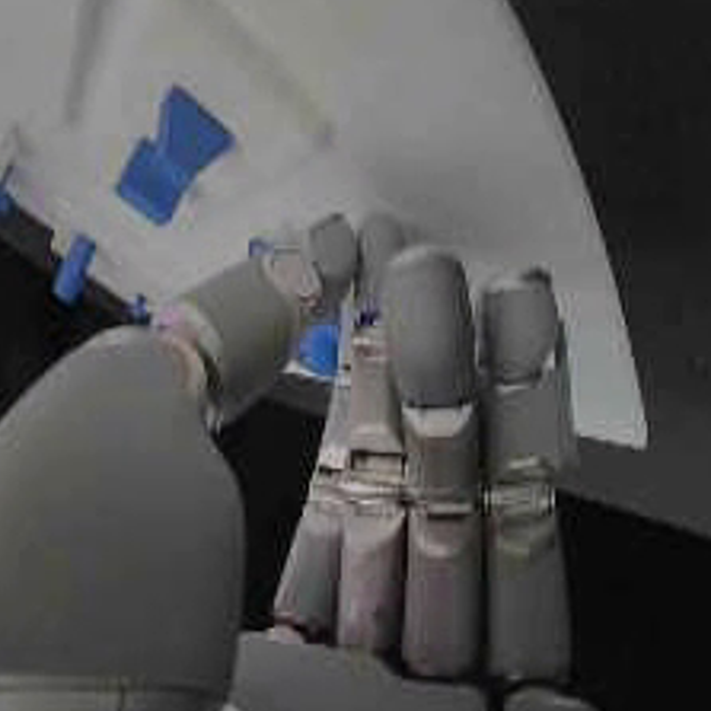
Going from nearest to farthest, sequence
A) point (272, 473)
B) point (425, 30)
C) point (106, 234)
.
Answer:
point (425, 30)
point (106, 234)
point (272, 473)

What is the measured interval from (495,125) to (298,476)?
80.0cm

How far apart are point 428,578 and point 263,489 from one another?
86.7cm

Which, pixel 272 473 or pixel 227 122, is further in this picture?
pixel 272 473

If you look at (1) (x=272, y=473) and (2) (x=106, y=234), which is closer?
(2) (x=106, y=234)

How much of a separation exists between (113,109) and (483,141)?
0.402ft

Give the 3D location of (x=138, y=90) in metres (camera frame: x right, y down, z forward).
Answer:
(-0.061, -0.065, 0.109)

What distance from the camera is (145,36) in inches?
3.55

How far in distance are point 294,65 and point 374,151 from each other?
28 mm

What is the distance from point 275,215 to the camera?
0.517 ft

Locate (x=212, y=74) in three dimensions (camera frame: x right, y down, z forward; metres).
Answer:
(-0.033, -0.057, 0.096)

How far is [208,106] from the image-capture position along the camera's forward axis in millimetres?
106

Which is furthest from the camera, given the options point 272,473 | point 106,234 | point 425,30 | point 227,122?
point 272,473

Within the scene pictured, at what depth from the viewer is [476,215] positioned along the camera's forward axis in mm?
119

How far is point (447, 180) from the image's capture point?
11.2 centimetres

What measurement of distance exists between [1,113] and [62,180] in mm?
56

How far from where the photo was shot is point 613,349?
0.14m

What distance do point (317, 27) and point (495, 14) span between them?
0.04m

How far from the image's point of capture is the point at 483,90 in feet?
0.28

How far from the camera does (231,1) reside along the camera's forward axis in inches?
3.33

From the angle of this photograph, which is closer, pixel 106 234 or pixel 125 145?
pixel 125 145

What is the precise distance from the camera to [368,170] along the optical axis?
0.12 meters

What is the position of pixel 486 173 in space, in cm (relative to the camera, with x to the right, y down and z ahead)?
(3.4, -3.6, 10.5)
